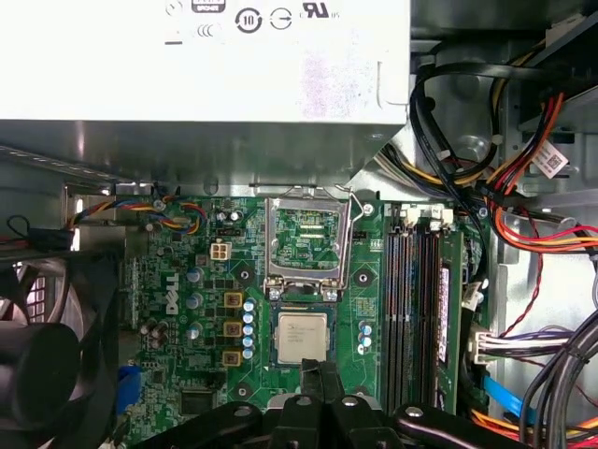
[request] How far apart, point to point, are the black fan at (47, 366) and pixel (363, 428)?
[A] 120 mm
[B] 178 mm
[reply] [A]
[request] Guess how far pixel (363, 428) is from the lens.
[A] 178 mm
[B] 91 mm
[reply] [B]
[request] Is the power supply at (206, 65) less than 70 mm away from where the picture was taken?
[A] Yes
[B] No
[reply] [B]
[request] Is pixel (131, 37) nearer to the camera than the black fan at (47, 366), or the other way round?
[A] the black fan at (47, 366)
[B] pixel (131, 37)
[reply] [B]
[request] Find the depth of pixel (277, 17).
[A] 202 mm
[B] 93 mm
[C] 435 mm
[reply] [B]
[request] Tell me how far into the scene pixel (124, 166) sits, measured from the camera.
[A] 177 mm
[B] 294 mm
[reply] [A]
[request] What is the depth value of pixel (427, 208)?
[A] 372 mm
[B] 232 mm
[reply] [B]
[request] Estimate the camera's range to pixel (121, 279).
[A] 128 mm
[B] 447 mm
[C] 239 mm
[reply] [C]
